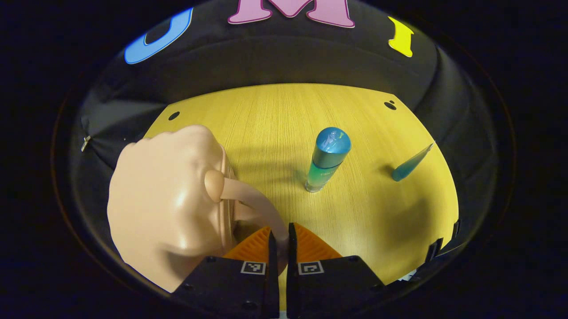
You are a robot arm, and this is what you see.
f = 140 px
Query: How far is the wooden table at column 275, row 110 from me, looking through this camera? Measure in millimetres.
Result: 374
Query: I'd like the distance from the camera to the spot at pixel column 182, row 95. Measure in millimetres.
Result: 416
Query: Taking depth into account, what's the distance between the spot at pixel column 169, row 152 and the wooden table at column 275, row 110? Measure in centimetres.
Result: 30.9
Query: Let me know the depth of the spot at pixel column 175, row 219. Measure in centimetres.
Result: 9.0
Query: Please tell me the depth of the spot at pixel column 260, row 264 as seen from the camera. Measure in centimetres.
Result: 6.5
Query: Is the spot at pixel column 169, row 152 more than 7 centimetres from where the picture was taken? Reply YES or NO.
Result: YES
